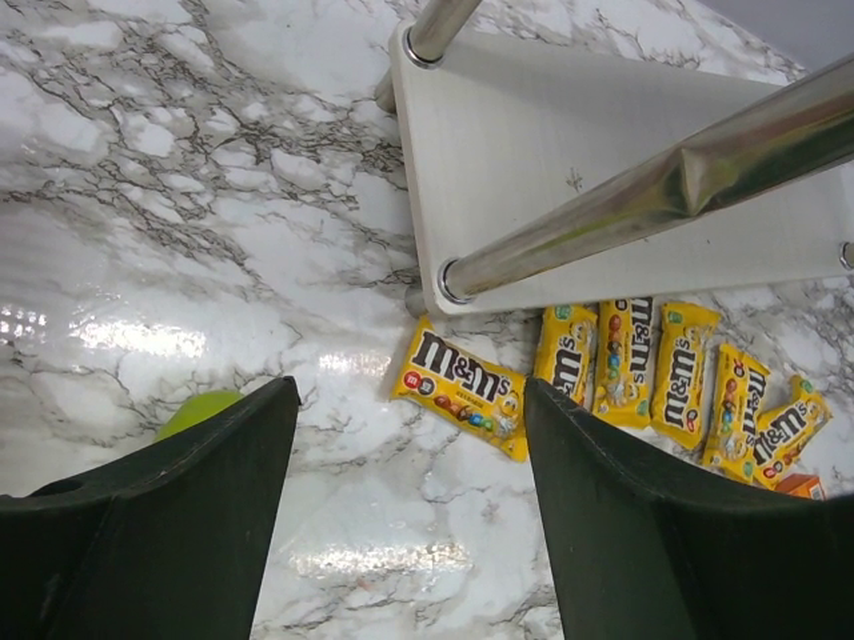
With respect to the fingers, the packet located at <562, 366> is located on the right.
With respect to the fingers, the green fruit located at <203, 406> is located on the left.
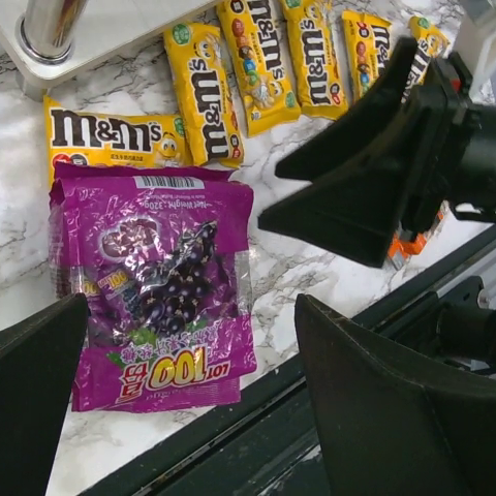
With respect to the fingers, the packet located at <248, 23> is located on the right.
